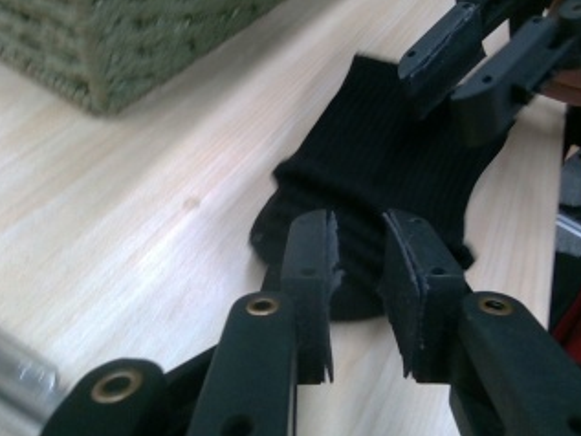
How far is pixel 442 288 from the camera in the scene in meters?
0.070

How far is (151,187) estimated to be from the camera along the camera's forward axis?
15.6cm

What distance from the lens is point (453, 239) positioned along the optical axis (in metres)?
0.166

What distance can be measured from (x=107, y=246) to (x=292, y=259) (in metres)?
0.087

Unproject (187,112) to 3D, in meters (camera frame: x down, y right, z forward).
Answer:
(-0.047, -0.046, 0.182)

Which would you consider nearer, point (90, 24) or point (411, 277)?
point (411, 277)

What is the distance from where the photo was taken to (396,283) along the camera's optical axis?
0.084m

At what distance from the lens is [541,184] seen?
0.701ft

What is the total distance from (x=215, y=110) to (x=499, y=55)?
0.120 m

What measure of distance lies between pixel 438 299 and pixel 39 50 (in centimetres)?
16.8

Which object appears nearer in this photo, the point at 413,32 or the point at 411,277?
the point at 411,277

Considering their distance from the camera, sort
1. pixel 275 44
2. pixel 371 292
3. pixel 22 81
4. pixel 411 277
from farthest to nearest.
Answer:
pixel 275 44, pixel 22 81, pixel 371 292, pixel 411 277

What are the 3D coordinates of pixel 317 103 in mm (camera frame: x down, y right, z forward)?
(-60, 15, 207)

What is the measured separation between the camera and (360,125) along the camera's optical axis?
0.185 meters

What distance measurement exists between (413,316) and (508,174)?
0.174m

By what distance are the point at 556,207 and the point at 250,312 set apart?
0.205 meters

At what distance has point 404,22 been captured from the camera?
280mm

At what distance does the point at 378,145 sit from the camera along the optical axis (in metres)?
0.180

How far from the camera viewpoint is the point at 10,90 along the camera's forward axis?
0.545 ft

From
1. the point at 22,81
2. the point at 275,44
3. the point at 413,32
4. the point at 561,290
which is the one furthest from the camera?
the point at 413,32

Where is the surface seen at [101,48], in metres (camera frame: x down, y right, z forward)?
(-0.061, -0.067, 0.147)

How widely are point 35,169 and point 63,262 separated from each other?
1.60 inches

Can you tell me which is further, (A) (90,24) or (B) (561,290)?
(B) (561,290)
